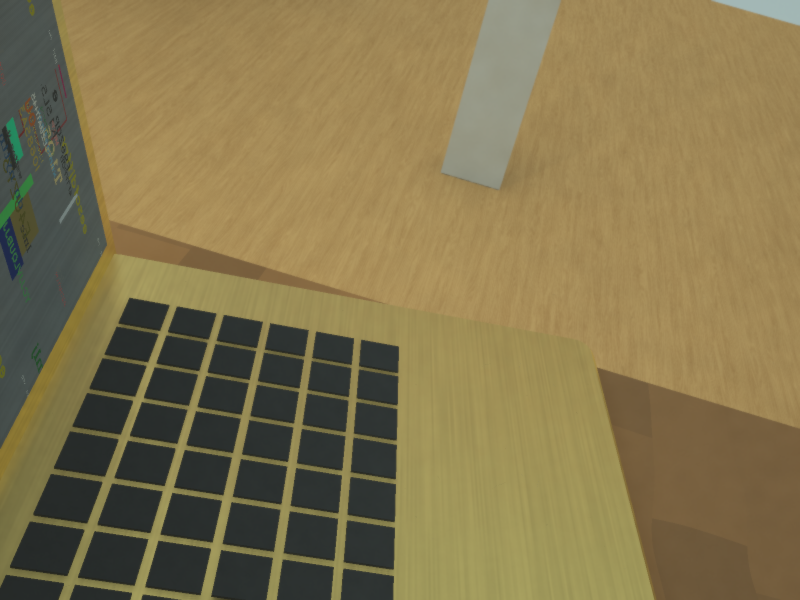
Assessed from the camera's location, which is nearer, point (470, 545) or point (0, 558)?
point (0, 558)

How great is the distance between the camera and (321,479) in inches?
11.89

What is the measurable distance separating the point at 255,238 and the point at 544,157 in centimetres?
89.5

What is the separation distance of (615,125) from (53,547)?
2.447 metres

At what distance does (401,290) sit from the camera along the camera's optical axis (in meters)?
1.640

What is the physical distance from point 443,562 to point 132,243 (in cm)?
21.4

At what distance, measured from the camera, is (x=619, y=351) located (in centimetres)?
163.6

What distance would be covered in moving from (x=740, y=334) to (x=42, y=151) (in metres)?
1.683

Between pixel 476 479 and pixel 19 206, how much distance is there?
0.181m

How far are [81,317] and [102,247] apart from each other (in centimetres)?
3.5

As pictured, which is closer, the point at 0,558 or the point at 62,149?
the point at 0,558

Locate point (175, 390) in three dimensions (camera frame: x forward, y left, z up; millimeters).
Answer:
(321, 81, -33)

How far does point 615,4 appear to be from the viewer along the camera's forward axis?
3577 mm

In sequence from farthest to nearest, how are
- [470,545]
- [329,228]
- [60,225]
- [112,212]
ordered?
[329,228]
[112,212]
[60,225]
[470,545]

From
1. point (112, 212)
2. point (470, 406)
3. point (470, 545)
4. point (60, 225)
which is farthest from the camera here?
point (112, 212)

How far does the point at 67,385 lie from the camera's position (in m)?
0.312

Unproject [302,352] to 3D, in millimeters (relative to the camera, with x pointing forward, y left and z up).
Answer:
(353, 39, -21)

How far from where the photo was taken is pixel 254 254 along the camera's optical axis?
1.629m

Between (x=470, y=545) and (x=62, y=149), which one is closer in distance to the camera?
(x=470, y=545)

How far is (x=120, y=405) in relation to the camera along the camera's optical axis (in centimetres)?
30.9

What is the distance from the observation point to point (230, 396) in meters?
0.324

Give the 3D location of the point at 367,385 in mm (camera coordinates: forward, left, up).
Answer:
(346, 13, -33)

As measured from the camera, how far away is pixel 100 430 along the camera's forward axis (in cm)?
29.9
